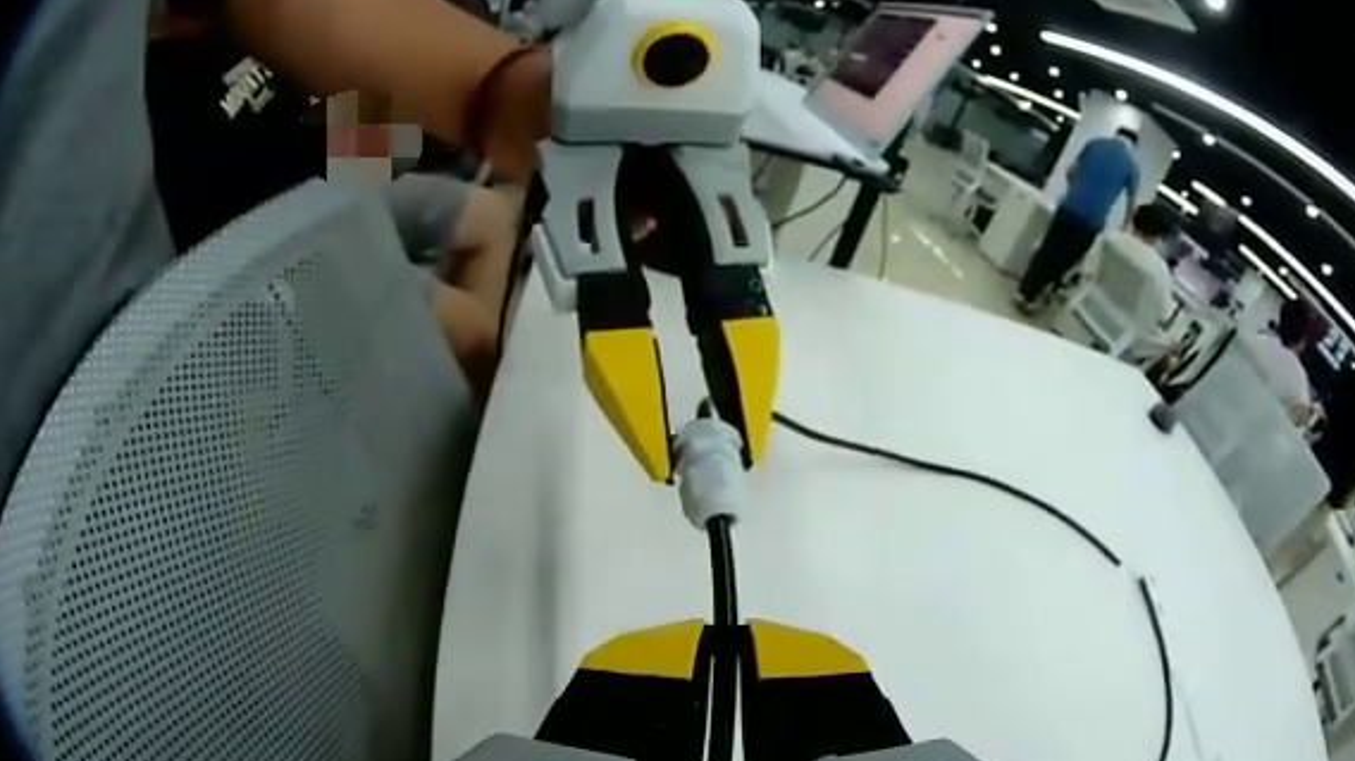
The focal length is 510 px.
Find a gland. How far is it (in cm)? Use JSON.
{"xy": [707, 456], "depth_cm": 15.3}
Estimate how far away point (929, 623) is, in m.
0.27
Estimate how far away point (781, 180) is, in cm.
199.7
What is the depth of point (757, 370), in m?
0.19
